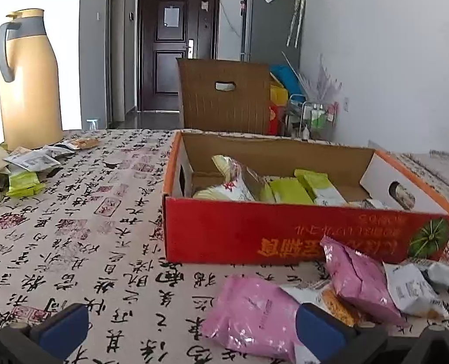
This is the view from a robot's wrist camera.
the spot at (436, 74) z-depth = 42.0 in
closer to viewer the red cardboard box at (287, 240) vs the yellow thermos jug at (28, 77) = the red cardboard box
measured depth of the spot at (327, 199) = 16.3 in
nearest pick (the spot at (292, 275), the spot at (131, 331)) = the spot at (131, 331)
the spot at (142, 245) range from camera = 12.5 in
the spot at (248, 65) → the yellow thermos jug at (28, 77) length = 36.9 in
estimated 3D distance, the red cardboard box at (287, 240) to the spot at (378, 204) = 6.7 in
